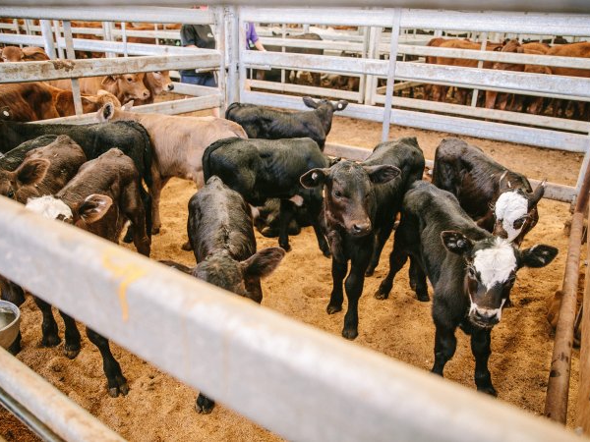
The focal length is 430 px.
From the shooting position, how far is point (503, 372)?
3161 mm

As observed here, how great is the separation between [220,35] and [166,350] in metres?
6.50

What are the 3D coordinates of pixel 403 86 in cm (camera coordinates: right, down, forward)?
(282, -348, 1108)

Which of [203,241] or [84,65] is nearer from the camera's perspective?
[203,241]

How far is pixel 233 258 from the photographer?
111 inches

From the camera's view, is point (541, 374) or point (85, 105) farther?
point (85, 105)

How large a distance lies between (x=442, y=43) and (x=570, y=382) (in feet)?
33.7

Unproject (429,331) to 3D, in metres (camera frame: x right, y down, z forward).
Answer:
(1.14, 0.94, 3.62)

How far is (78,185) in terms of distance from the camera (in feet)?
11.4

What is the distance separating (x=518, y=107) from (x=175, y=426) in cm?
1035

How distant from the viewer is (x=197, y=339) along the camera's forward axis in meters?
0.55

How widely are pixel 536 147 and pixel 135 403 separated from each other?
28.4ft

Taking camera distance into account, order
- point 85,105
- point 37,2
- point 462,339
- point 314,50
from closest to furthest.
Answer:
point 37,2 < point 462,339 < point 85,105 < point 314,50

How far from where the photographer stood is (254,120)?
5925 millimetres

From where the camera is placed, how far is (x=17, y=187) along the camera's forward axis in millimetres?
3205

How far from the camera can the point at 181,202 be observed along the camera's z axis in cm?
583

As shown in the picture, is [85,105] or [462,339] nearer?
[462,339]

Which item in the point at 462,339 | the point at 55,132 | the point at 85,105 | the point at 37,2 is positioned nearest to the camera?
the point at 37,2

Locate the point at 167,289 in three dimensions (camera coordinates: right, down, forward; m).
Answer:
(-0.17, 0.09, 0.57)

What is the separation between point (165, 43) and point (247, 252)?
13.2 m

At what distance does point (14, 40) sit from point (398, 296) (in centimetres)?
938

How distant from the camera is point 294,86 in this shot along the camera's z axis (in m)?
10.1

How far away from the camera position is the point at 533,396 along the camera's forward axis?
296 centimetres
